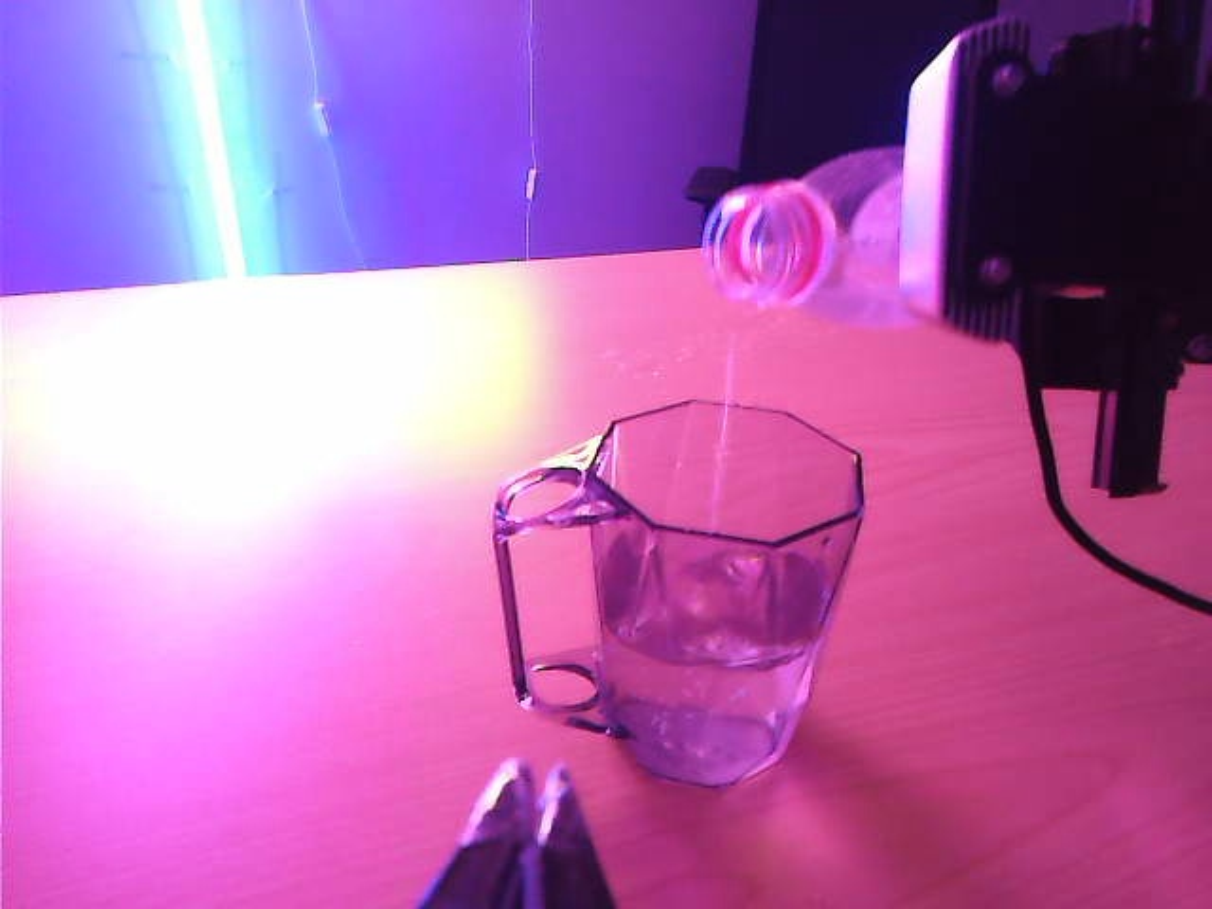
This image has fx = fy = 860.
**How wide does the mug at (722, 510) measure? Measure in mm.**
approximately 99 mm

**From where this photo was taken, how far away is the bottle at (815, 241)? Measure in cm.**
approximately 23.6 cm

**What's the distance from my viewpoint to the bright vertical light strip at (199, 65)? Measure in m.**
approximately 1.555 m

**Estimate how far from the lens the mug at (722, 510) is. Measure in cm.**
approximately 29.1 cm

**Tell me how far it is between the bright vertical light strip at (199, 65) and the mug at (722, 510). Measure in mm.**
approximately 1659 mm

